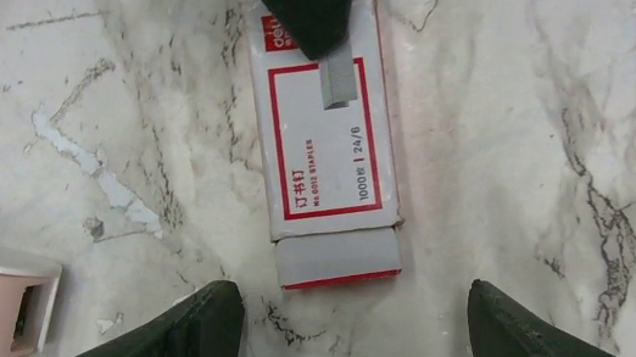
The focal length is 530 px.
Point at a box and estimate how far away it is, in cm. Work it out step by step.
Pixel: (330, 178)
Edges: (263, 148), (388, 134)
Span in pixels = √((388 − 263)² + (148 − 134)²) = 126 px
True span ≈ 3.5 cm
Distance = focal length × true span ÷ span in pixels = 530 × 3.5 ÷ 126 = 14.7 cm
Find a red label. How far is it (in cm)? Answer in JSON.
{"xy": [279, 42], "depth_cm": 14.8}
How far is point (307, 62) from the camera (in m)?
0.15
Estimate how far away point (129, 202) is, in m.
0.16
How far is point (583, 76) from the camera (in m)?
0.16
